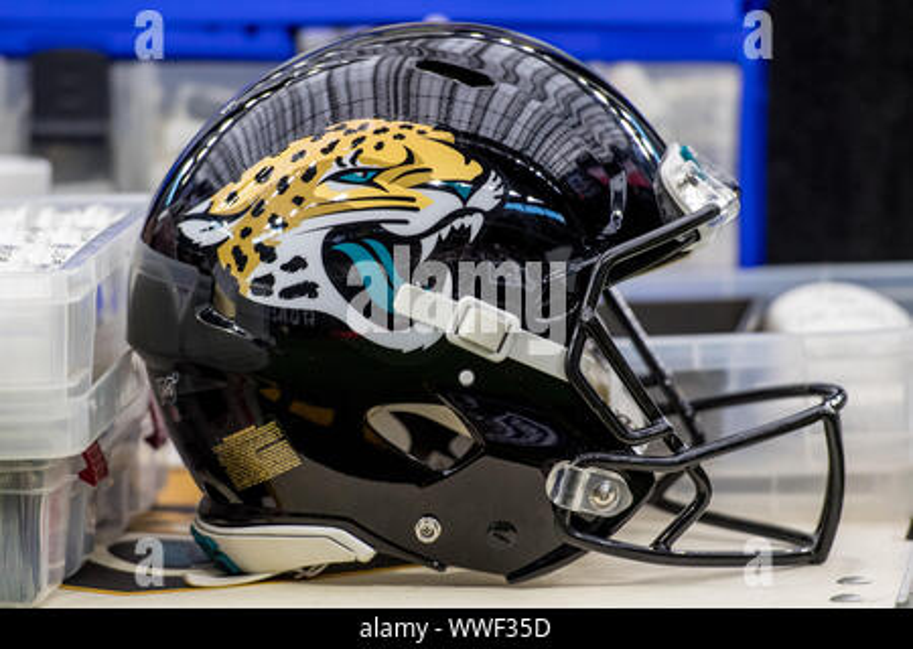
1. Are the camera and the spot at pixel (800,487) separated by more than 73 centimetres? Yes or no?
Yes.
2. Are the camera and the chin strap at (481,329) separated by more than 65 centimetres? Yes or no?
Yes.
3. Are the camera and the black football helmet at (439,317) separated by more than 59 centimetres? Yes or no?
Yes.
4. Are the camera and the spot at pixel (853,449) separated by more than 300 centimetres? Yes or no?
No.
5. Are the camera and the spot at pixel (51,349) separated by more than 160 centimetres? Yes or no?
No.
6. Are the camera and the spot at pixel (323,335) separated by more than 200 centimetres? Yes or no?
No.
